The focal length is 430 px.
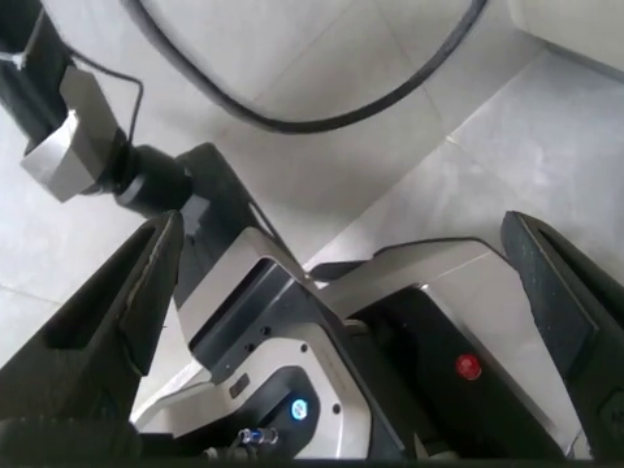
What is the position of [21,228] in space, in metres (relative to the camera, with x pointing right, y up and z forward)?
(-0.475, 0.010, 0.690)

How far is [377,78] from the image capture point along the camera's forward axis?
0.808 meters

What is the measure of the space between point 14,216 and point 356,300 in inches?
21.89

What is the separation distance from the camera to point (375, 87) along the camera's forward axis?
2.689ft

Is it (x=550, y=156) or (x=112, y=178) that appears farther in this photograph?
(x=550, y=156)

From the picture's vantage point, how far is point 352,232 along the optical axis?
40.89 inches

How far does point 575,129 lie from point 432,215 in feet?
0.991

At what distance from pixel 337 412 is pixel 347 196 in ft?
2.333

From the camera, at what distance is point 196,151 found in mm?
569

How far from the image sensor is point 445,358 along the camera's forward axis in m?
0.511

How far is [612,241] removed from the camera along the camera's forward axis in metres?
0.665

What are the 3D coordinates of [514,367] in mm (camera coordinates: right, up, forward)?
(227, -150, 474)

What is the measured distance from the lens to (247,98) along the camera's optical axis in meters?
0.738

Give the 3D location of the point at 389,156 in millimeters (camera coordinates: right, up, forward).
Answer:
(172, 173, 945)

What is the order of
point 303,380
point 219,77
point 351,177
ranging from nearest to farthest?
1. point 303,380
2. point 219,77
3. point 351,177

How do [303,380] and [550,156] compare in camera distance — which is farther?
[550,156]

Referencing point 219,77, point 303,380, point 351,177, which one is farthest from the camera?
point 351,177

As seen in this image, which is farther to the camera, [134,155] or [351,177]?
[351,177]

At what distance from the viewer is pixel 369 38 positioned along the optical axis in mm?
749

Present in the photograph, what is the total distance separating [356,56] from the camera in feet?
2.506

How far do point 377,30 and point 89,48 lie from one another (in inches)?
18.34

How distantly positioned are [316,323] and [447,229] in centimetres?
55.6

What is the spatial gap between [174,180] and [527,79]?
2.441ft
